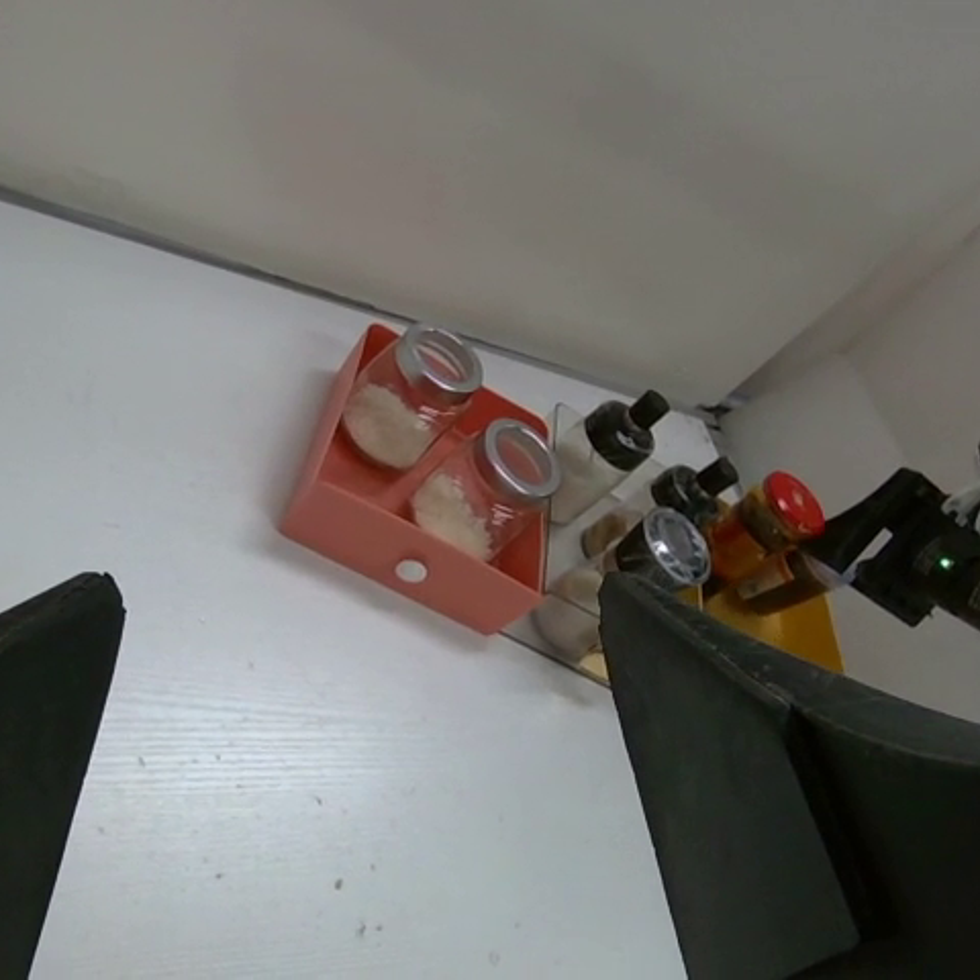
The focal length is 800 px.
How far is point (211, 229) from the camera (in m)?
0.676
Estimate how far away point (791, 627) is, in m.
0.769
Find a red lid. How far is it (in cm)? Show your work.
Position in the image: (789, 499)
Endpoints: (770, 473), (818, 534)
Apparent size = sqrt((818 - 770)^2 + (534 - 473)^2) = 78 px
Real size ≈ 6.3 cm
Depth = focal length * real size / apparent size = 800 * 6.3 / 78 = 64.6 cm
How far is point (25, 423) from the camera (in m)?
0.501
